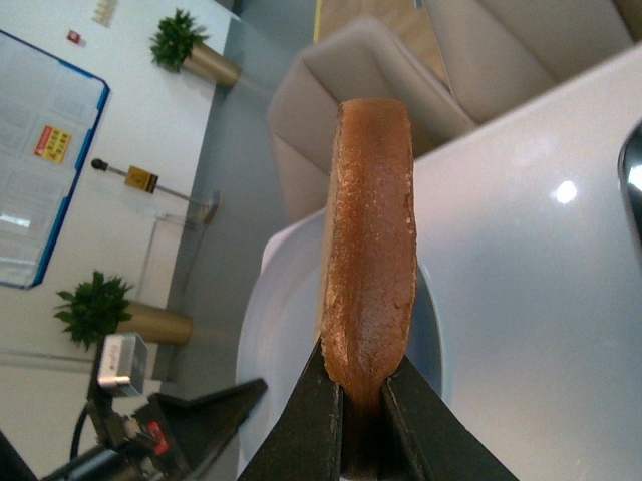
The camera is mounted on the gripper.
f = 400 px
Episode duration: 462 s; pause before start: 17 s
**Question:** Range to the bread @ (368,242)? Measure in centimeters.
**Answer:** 8.8 cm

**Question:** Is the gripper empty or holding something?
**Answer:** The gripper is holding something.

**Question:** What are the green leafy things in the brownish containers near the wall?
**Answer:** They are potted plants.

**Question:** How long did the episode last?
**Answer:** The episode lasted 462 s.

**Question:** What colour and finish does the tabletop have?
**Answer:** White and glossy

